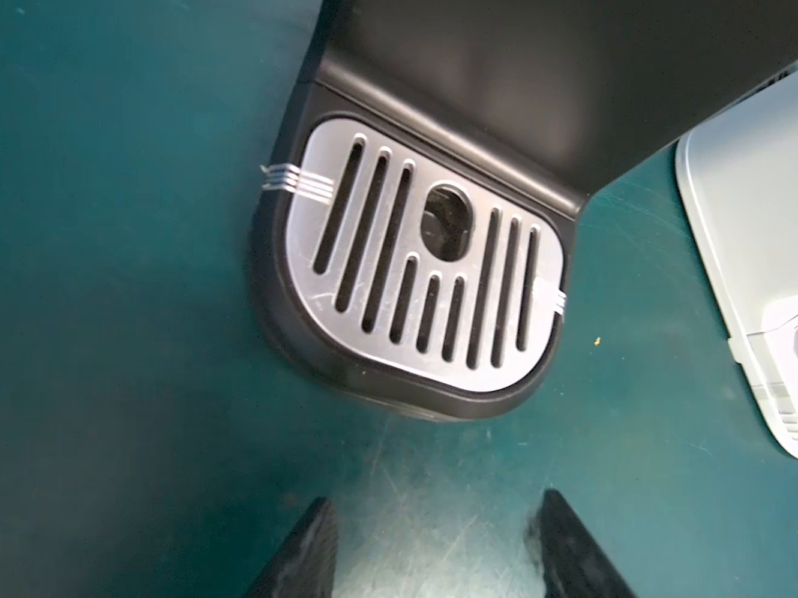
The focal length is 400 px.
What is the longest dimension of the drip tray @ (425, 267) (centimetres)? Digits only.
10.0

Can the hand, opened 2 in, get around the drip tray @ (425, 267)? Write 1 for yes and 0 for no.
0

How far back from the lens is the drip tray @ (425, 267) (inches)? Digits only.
5.3

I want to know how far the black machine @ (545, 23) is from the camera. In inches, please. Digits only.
4.3

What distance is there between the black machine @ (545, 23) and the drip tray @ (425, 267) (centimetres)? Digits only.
7.6

